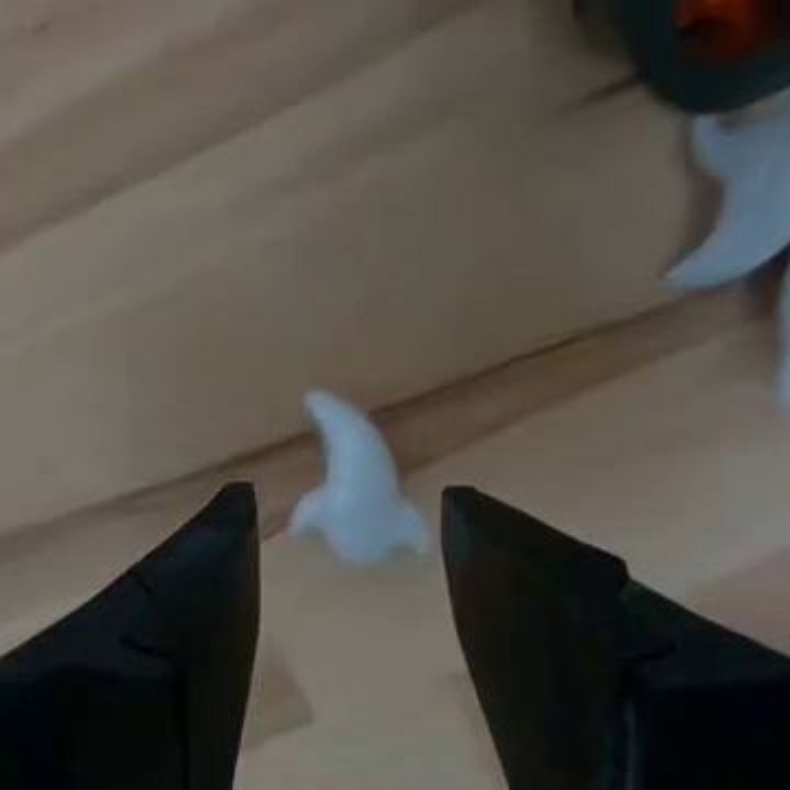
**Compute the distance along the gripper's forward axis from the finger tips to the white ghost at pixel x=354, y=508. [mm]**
The fingertips would draw level with the white ghost at pixel x=354, y=508 after a forward move of 17 mm.

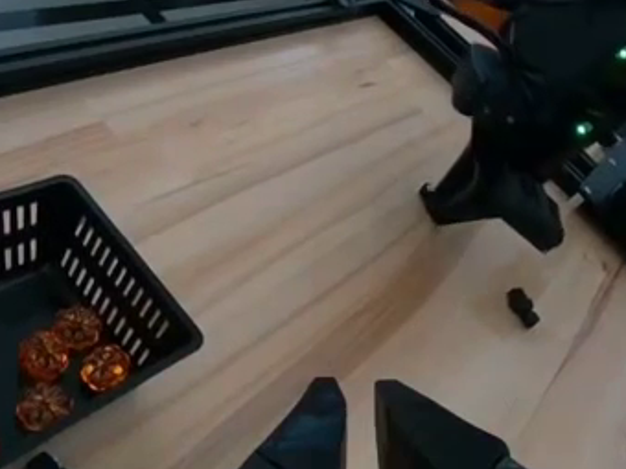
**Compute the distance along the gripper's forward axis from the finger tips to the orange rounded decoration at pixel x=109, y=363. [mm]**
The fingertips would draw level with the orange rounded decoration at pixel x=109, y=363 after a forward move of 170 mm.

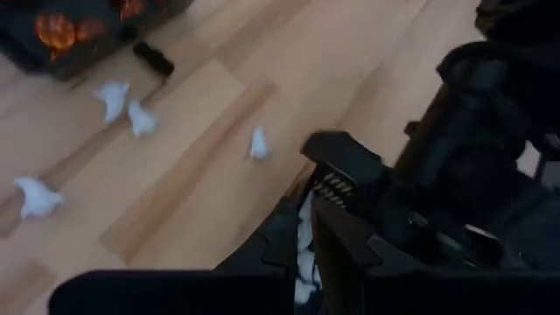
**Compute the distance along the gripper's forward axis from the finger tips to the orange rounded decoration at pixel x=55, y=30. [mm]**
The fingertips would draw level with the orange rounded decoration at pixel x=55, y=30 after a forward move of 127 mm.

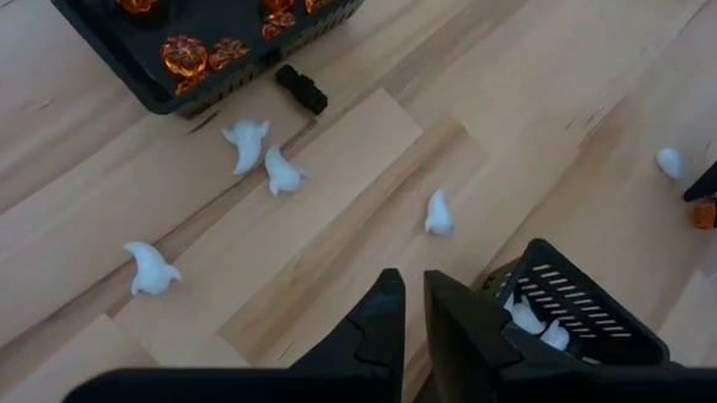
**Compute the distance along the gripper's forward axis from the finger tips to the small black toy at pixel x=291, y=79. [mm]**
The fingertips would draw level with the small black toy at pixel x=291, y=79 after a forward move of 152 mm.

